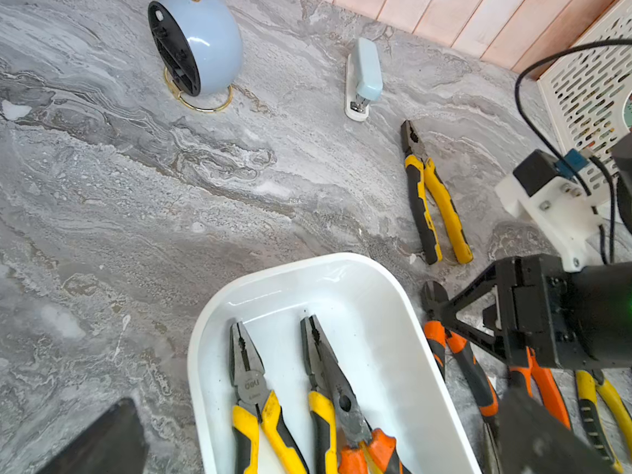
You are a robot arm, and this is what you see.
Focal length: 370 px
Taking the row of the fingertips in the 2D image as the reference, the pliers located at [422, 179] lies above it.
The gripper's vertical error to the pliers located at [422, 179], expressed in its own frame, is 3.0in down.
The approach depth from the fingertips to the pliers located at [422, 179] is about 12.2in.
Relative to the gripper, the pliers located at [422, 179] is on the right.
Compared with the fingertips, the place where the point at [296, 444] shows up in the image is lower.
